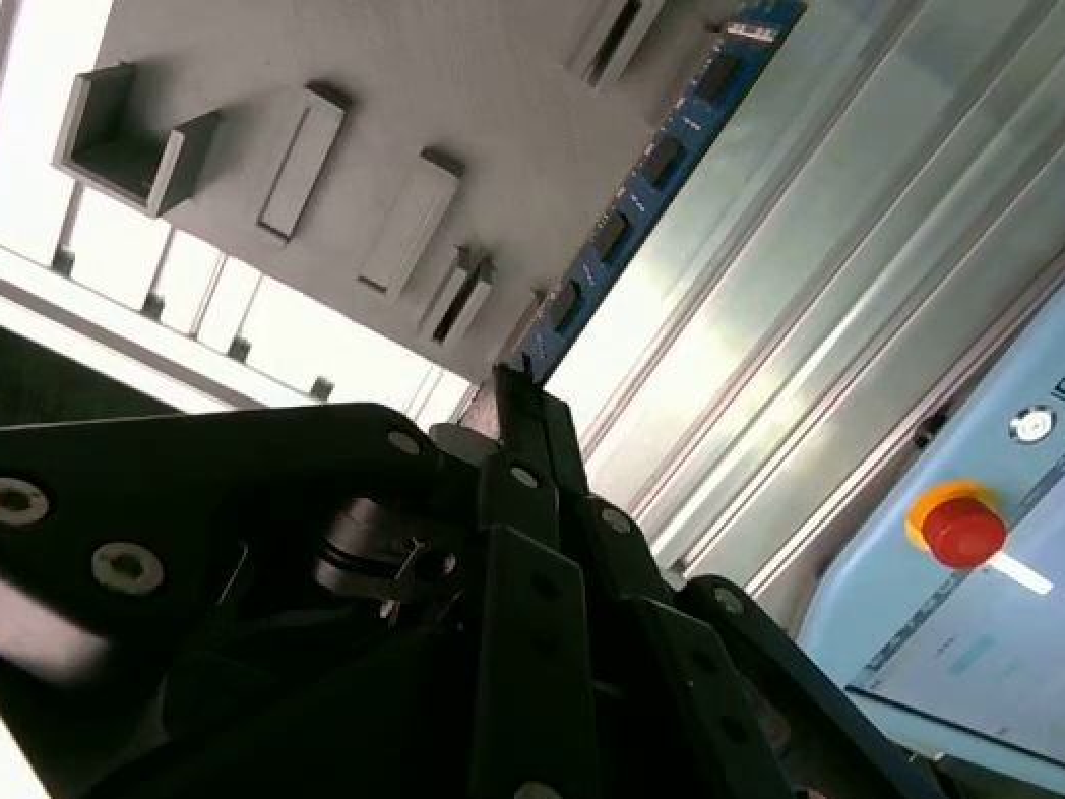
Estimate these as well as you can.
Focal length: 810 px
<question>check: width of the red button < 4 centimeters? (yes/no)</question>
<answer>Yes</answer>
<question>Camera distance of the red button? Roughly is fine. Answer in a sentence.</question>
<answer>The depth is 33 centimeters.</answer>
